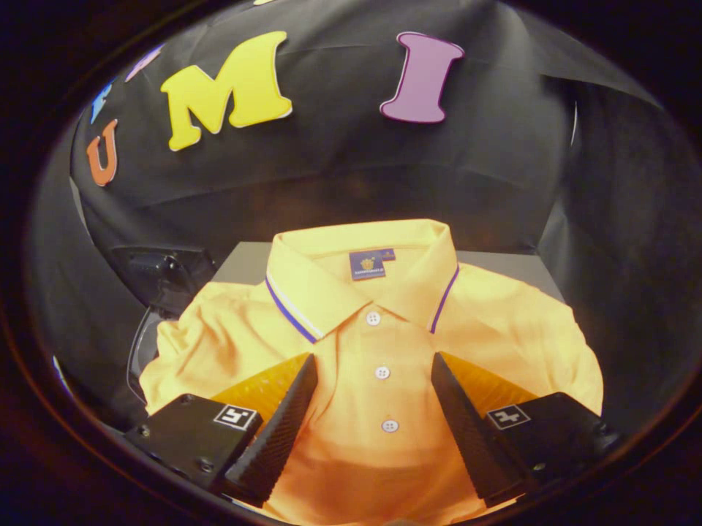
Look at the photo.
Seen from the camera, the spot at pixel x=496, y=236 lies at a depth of 506 millimeters.
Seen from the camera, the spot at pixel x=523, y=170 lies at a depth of 369 millimeters.
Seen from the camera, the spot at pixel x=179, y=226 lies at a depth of 625 millimeters.
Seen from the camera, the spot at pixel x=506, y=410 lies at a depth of 60 millimeters.
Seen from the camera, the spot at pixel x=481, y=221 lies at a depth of 504 millimeters.
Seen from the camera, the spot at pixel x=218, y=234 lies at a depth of 655 millimeters.
